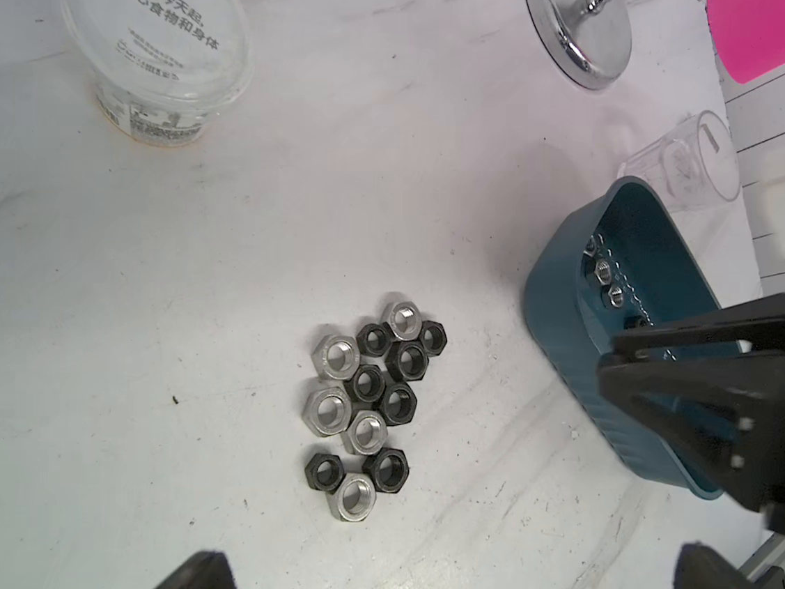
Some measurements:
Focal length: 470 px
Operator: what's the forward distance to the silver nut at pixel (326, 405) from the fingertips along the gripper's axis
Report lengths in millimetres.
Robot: approx. 150 mm
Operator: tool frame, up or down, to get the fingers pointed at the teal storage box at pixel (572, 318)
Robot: down
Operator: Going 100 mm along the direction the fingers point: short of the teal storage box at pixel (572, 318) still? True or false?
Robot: true
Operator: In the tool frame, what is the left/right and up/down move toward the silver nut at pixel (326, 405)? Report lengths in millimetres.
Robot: 64 mm left, 82 mm down
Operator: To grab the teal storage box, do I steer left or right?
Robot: right
